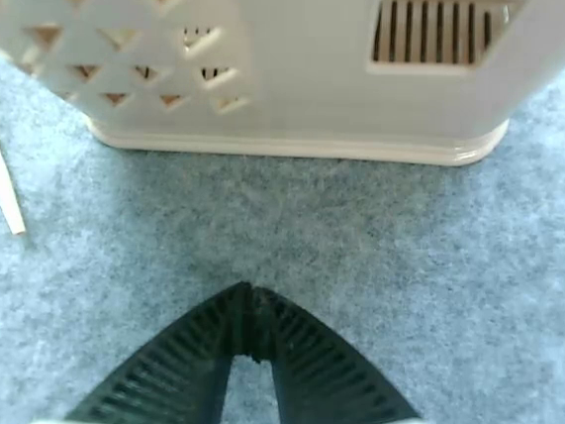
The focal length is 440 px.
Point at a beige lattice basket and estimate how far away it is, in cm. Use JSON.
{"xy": [300, 83], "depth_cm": 10.4}
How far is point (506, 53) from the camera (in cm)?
8.5
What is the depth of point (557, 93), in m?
0.147
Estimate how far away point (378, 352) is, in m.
0.136
